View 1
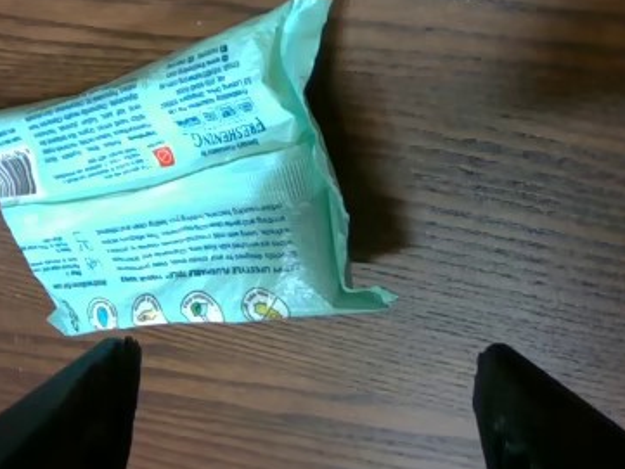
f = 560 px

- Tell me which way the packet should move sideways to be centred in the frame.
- Right.
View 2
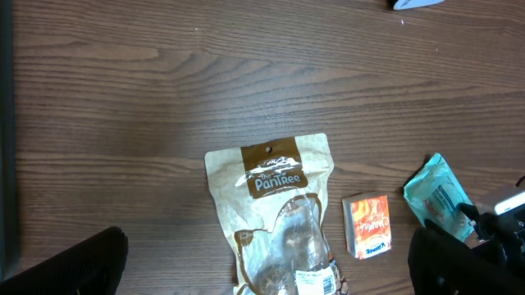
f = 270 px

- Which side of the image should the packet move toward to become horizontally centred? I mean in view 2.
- Left.
